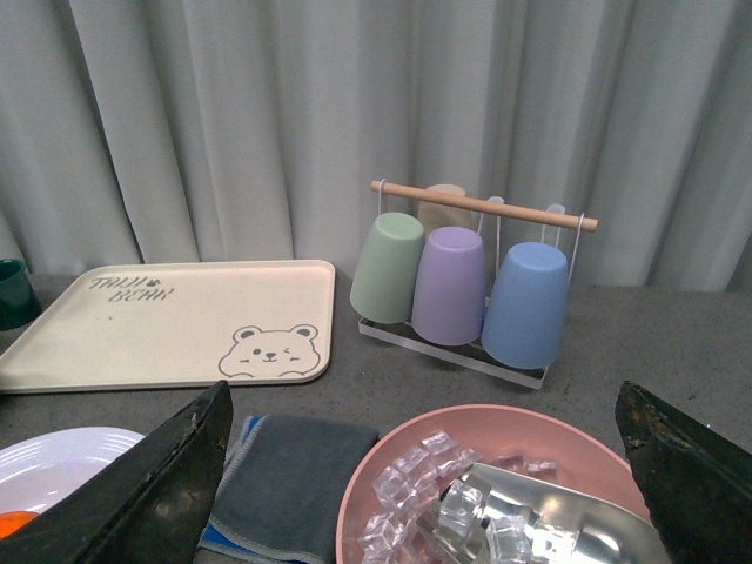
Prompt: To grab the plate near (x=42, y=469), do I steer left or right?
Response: Left.

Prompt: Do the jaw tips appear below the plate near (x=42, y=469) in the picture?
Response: No.

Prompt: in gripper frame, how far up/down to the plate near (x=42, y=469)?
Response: Down 0.259 metres.

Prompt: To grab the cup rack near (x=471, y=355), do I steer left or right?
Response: Right.

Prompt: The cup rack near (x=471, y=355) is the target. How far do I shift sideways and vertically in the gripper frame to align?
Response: Right 0.095 metres, down 0.250 metres.

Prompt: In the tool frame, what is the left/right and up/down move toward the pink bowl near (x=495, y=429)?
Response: Right 0.076 metres, down 0.184 metres.

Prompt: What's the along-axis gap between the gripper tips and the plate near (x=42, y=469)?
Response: Around 0.185 metres.

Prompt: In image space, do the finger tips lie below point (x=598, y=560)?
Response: No.

